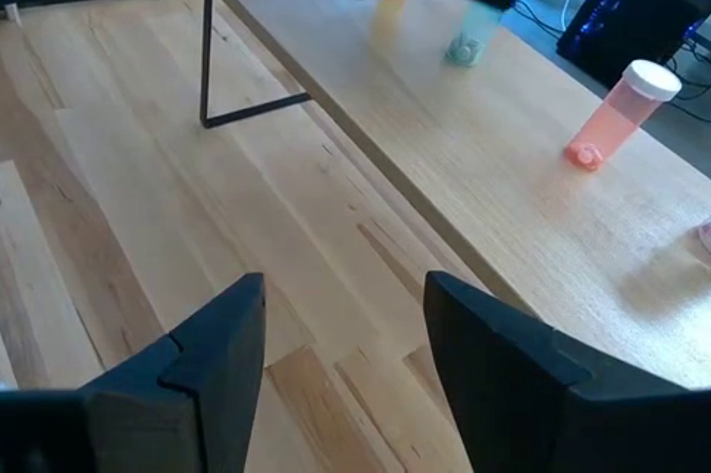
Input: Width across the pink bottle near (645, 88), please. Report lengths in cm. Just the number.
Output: 2.3
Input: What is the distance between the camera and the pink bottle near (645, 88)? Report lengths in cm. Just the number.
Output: 24.0
